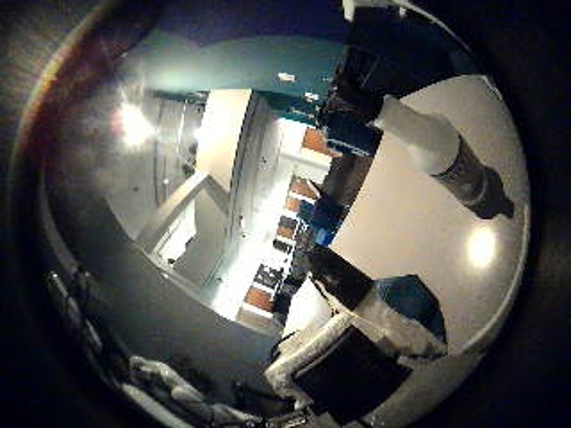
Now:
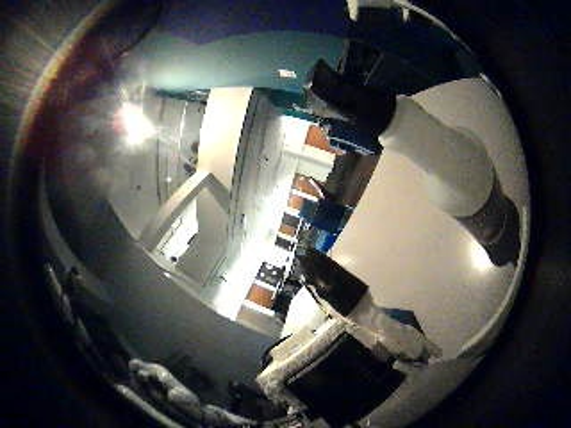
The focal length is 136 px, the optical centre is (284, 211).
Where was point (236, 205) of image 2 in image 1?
[234, 207]
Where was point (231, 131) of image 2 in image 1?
[230, 132]
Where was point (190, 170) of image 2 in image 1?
[188, 171]
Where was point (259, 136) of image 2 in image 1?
[258, 138]
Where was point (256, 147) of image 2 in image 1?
[254, 149]
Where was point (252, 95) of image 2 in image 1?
[251, 98]
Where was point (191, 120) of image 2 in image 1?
[190, 121]
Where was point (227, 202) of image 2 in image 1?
[225, 204]
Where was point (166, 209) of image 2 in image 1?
[165, 210]
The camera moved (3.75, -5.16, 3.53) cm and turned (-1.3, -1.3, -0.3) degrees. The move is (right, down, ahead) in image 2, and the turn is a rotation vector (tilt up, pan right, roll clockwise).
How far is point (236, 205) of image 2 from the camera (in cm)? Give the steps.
In image 1: (234, 207)
Lens distortion: small
Corrected for the turn = (234, 207) rotated by (1.3, 1.3, 0.3) degrees = (237, 204)
Disparity in x = 237 - 236 = 1 px, too small to triangulate
Depth ≈ 424.2 cm
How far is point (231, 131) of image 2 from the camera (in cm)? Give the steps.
In image 1: (230, 132)
Lens distortion: too large to triangulate
Depth ≈ 315.4 cm
